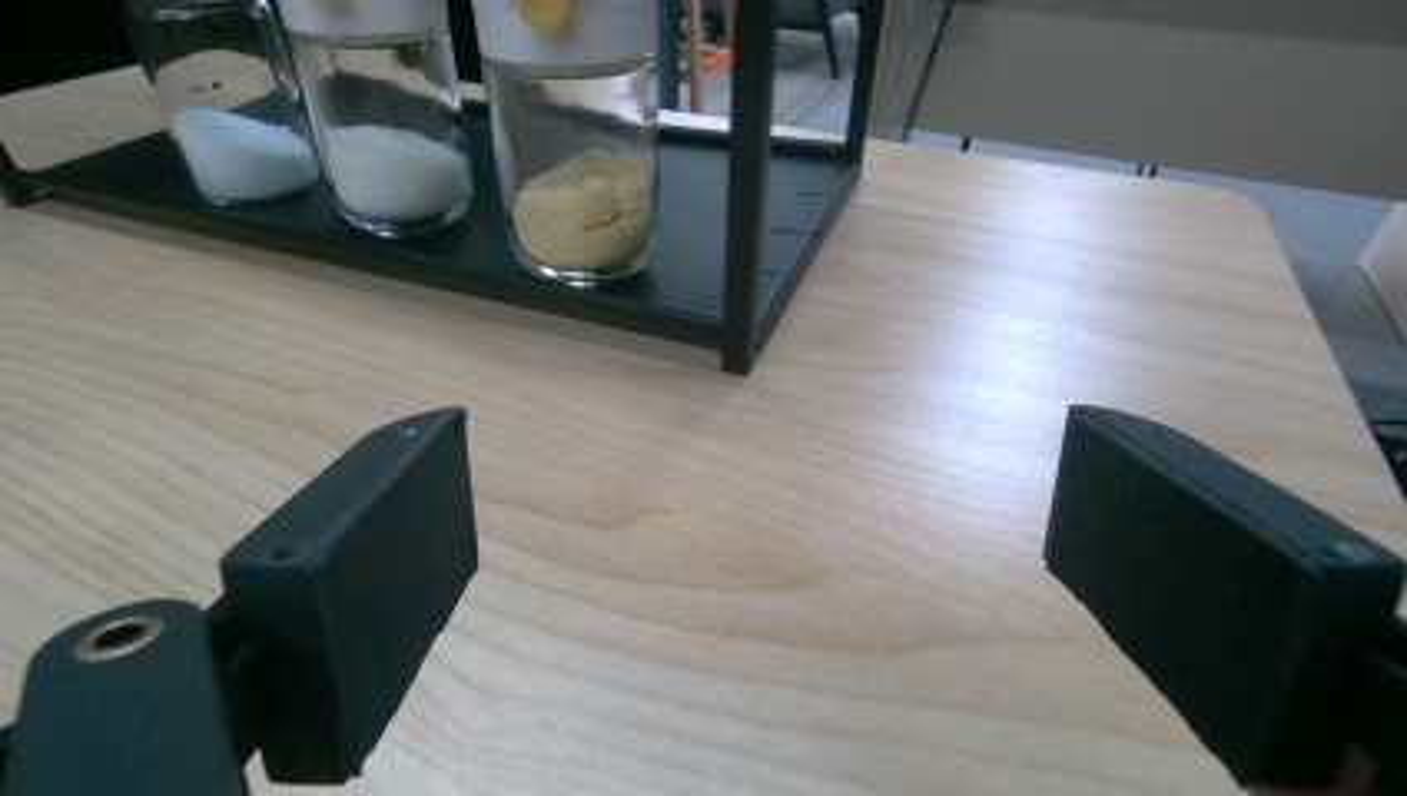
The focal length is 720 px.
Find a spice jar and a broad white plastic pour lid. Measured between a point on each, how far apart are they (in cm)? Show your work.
Spice jar: at (565, 48), depth ≈ 21.8 cm
Broad white plastic pour lid: at (608, 34), depth ≈ 21.9 cm
Difference across the image ≈ 1.4 cm
Depth difference = 21.9 - 21.8 = 0.1 cm
Distance = sqrt(difference across the image^2 + depth difference^2) = sqrt(1.4^2 + 0.1^2) = 1.4 cm
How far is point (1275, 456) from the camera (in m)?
0.223
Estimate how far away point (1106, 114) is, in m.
1.307
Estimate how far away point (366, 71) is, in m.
0.267
